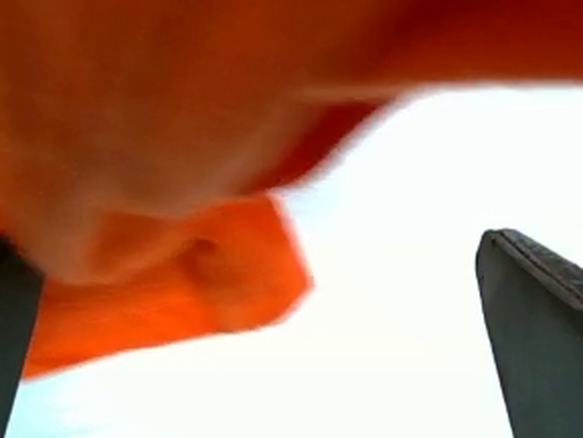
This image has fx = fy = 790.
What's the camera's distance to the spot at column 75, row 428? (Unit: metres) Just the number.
0.200

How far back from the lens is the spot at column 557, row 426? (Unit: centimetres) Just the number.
11.1

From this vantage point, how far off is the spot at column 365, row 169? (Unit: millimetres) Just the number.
212

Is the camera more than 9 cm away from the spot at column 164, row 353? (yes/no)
yes

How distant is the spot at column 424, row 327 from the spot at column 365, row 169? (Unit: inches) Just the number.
1.9

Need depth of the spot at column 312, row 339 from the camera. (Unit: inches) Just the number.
8.5

